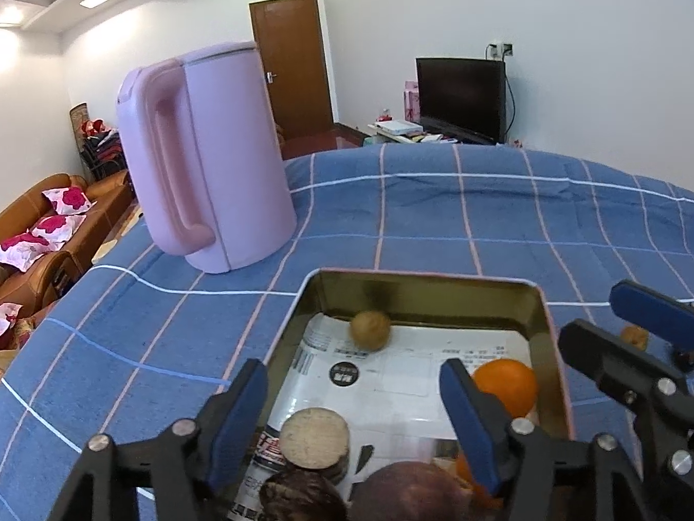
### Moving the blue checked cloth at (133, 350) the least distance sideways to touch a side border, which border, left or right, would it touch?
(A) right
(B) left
B

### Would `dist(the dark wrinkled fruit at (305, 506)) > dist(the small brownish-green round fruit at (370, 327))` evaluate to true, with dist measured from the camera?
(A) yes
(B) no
B

